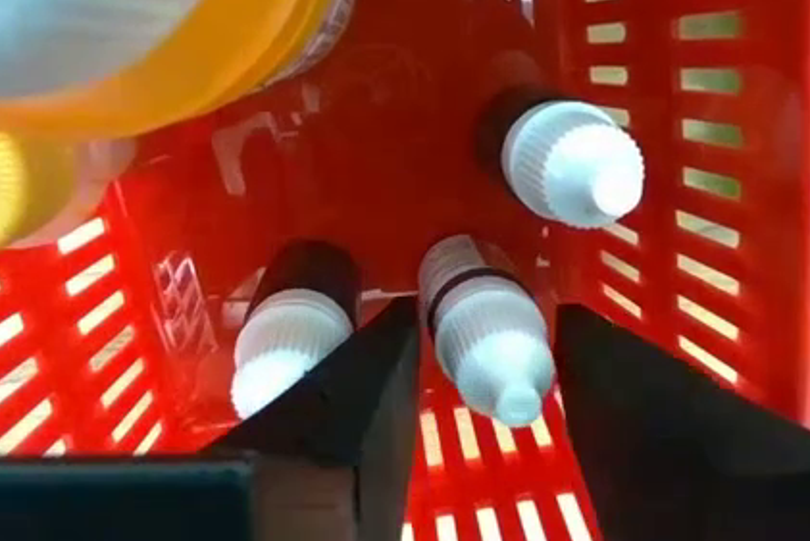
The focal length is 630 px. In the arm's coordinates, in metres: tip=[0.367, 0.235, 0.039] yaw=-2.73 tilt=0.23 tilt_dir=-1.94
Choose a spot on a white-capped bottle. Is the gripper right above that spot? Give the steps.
White-capped bottle: at (489, 334)
Going straight down, the gripper lands at: (490, 326)
Error right in the picture ≈ -0.006 m
Error up in the picture ≈ 0.007 m
Picture right, in the arm's axes = (cos(yaw), sin(yaw)) = (cos(-2.73), sin(-2.73)) = (-0.916, -0.400)
Picture up, in the arm's axes = (-sin(yaw), cos(yaw)) = (0.400, -0.916)
Move = error right × picture right + error up × picture up = -0.006 × (-0.916, -0.400) + 0.007 × (0.400, -0.916) = (0.008, -0.004) m
Goal = tip + move = (0.367, 0.235) + (0.008, -0.004) = (0.375, 0.231) m
Length of the move = √(0.008² + (-0.004)²) = 0.009 m
Lined up (within 0.02 m)? 0.009 < 0.02, so yes
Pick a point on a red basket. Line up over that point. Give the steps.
Red basket: at (735, 154)
Going straight down, the gripper lands at: (490, 326)
Error right in the picture ≈ 0.027 m
Error up in the picture ≈ 0.032 m
Picture right, in the arm's axes = (cos(yaw), sin(yaw)) = (cos(-2.73), sin(-2.73)) = (-0.916, -0.400)
Picture up, in the arm's axes = (-sin(yaw), cos(yaw)) = (0.400, -0.916)
Move = error right × picture right + error up × picture up = 0.027 × (-0.916, -0.400) + 0.032 × (0.400, -0.916) = (-0.012, -0.040) m
Goal = tip + move = (0.367, 0.235) + (-0.012, -0.040) = (0.355, 0.195) m
Length of the move = √((-0.012)² + (-0.040)²) = 0.042 m
Lined up before the move (within 0.02 m)? 0.042 ≥ 0.02, so no
